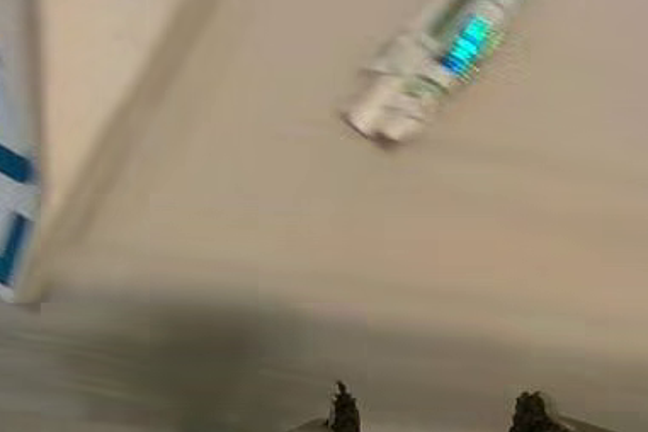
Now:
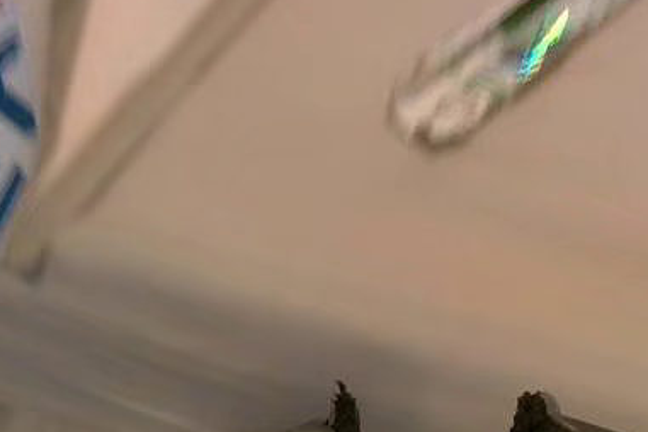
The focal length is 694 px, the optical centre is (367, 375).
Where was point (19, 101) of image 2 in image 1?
[3, 148]
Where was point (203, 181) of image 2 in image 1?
[191, 199]
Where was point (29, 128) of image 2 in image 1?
[26, 174]
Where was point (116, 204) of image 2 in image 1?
[114, 231]
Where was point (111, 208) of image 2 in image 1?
[109, 235]
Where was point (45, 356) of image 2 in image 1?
[29, 368]
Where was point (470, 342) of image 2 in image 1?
[448, 308]
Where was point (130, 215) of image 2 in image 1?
[129, 239]
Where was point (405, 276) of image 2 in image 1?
[387, 260]
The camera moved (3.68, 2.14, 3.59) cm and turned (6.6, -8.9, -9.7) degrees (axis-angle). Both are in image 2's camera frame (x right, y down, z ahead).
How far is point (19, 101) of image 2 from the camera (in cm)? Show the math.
In image 1: (3, 148)
Lens distortion: small
With the camera's turn undone = (3, 148) rotated by (-6.6, 8.9, 9.7) degrees = (172, 201)
Parallax in x = 172 - 19 = 153 px
Pixels from centre = 172 - 367 = -195 px
Depth = (focal length * move right - pixels from centre * move ahead) / parallax = (694 * 3.68 - (-195) * 3.59) / 153 = (2553.92 - (-700.05)) / 153 = 3253.97 / 153 = 21.3 cm
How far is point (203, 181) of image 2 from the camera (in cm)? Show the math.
In image 1: (191, 199)
Lens distortion: small
With the camera's turn undone = (191, 199) rotated by (-6.6, 8.9, 9.7) degrees = (328, 268)
Parallax in x = 328 - 203 = 125 px
Pixels from centre = 328 - 367 = -39 px
Depth = (focal length * move right - pixels from centre * move ahead) / parallax = (694 * 3.68 - (-39) * 3.59) / 125 = (2553.92 - (-140.01)) / 125 = 2693.93 / 125 = 21.6 cm
